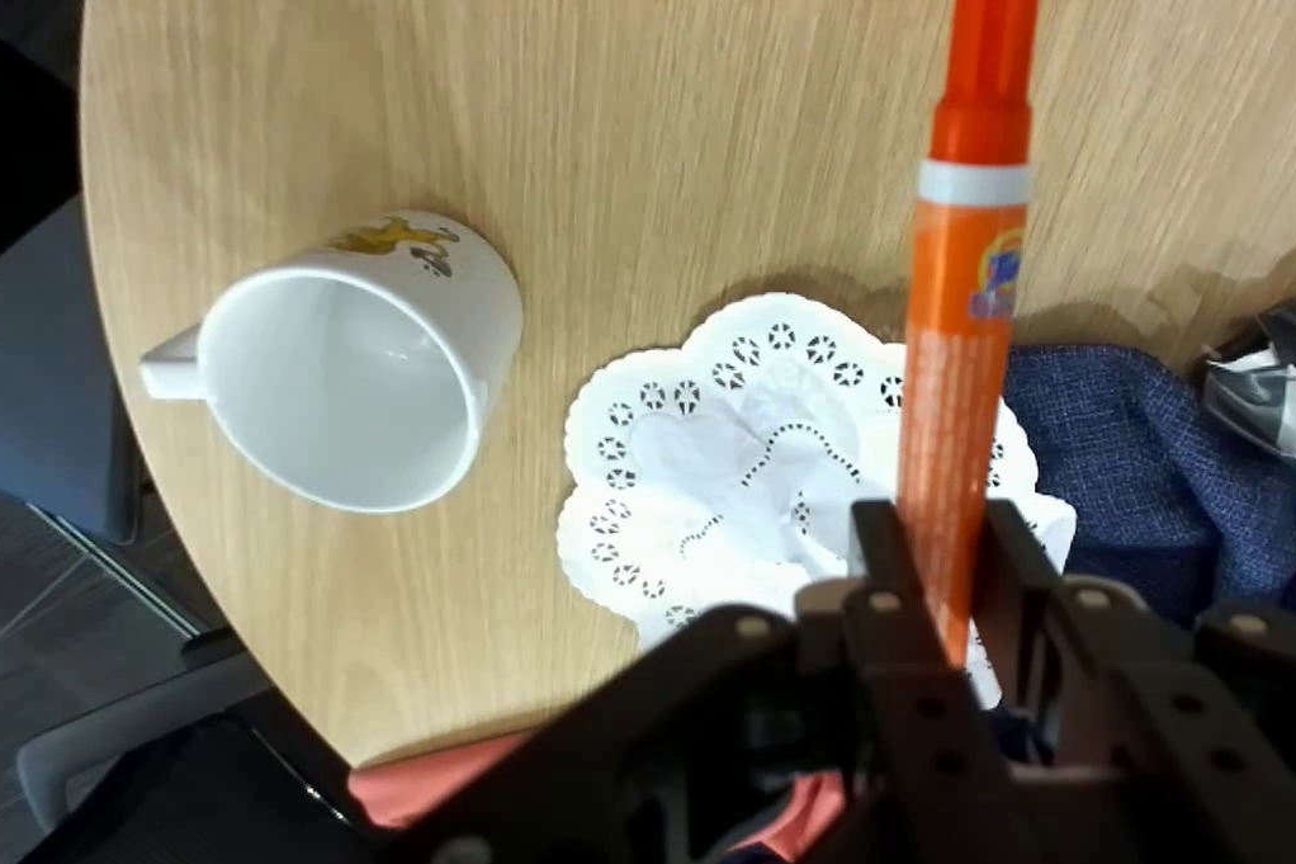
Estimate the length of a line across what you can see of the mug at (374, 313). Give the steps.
Actual size ~ 11.6 cm
Endpoints: (263, 474), (443, 216)
Apparent size = sqrt((443 - 263)**2 + (474 - 216)**2) = 315 px
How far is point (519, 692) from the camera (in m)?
0.521
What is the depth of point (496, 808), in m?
0.089
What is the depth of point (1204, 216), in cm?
34.6
